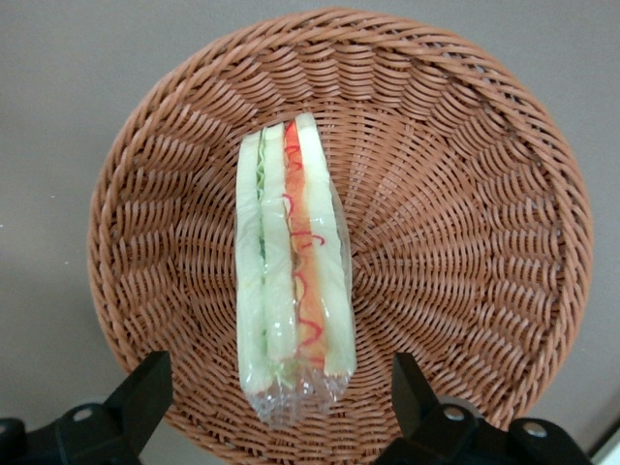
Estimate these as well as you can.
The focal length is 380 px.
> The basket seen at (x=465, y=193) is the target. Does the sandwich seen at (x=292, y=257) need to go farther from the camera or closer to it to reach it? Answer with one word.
farther
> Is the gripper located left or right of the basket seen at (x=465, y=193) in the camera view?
left
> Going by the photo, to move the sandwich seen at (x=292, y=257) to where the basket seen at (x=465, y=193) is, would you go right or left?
right
